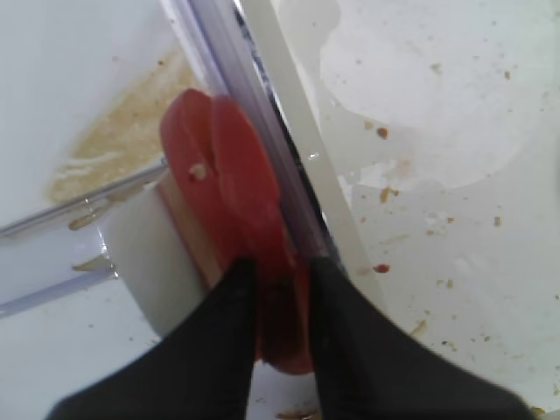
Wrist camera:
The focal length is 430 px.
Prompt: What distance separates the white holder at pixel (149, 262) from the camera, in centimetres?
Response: About 10.8 cm.

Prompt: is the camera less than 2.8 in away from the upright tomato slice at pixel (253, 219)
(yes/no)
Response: No.

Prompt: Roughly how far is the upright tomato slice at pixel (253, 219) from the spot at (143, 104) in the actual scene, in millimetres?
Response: About 67 mm.

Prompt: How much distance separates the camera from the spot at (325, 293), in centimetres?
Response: About 9.5 cm.

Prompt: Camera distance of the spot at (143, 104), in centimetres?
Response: About 15.0 cm.

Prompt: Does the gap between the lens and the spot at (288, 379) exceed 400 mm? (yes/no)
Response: No.

